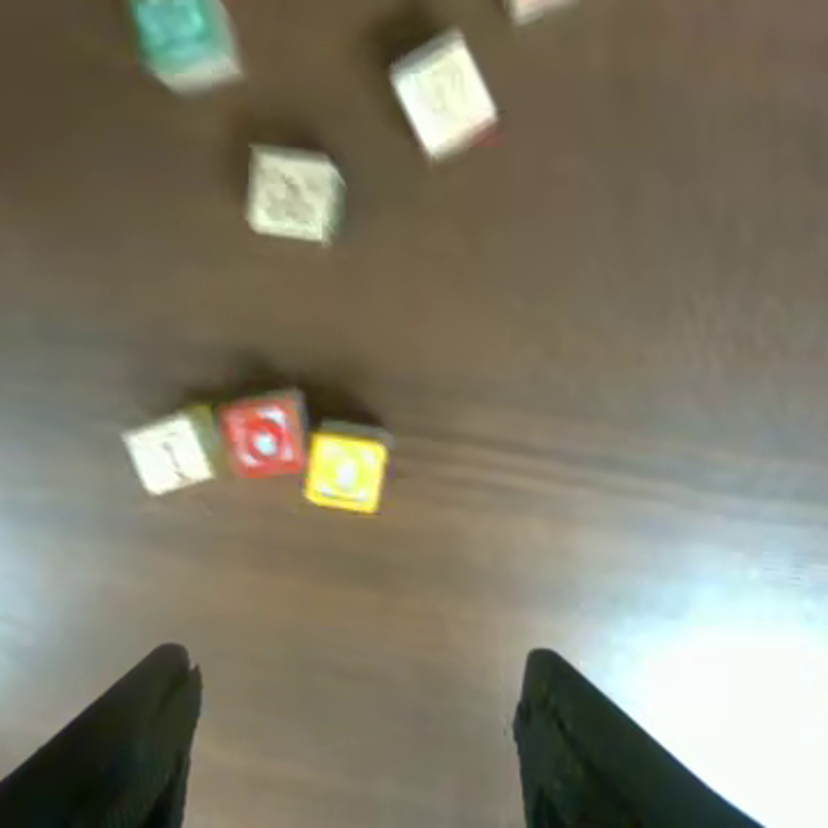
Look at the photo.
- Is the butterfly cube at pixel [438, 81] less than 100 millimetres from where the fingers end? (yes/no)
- No
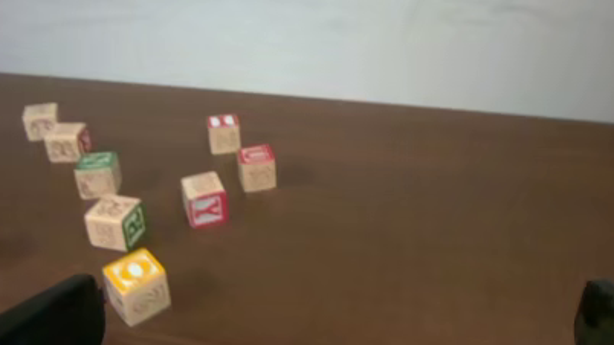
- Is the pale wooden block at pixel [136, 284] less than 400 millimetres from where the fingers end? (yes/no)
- Yes
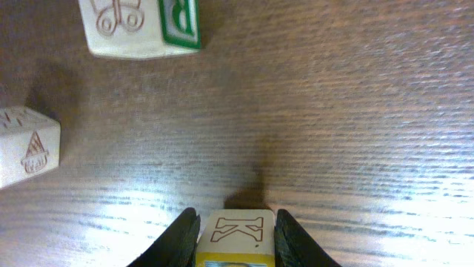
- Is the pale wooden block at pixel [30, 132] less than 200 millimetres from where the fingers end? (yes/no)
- Yes
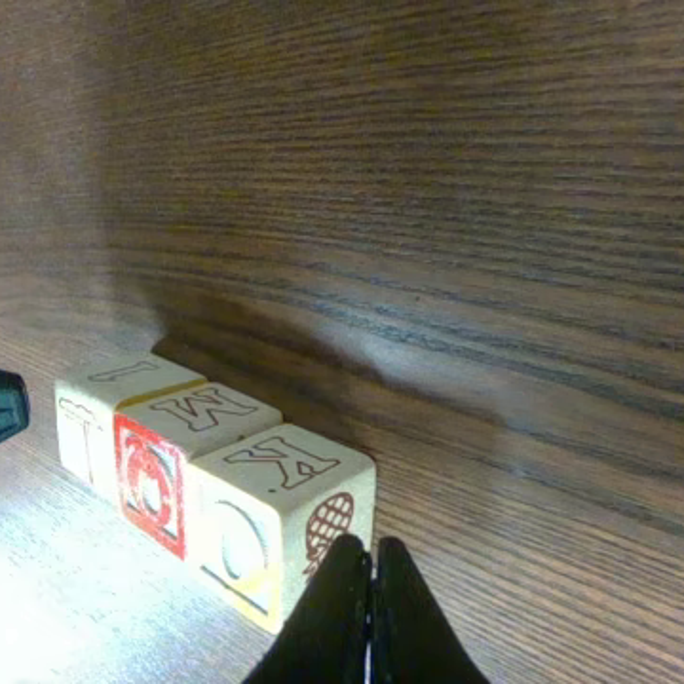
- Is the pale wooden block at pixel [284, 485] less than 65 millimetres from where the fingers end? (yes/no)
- Yes
